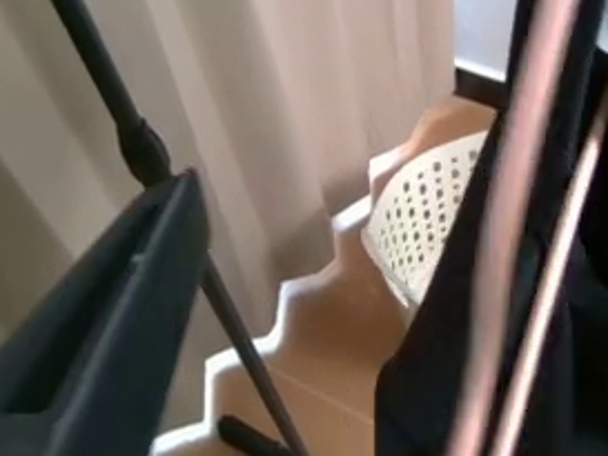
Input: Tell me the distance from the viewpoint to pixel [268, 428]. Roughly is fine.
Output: 133 centimetres
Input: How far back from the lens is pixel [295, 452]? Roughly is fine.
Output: 115 centimetres
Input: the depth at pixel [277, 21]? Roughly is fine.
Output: 110 centimetres
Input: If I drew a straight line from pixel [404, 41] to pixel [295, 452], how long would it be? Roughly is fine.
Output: 83 centimetres
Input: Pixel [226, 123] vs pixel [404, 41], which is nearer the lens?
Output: Pixel [226, 123]
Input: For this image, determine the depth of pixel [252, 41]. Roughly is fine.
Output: 105 centimetres
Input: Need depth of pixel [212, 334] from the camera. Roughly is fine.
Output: 135 centimetres
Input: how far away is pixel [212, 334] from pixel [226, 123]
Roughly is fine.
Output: 42 centimetres
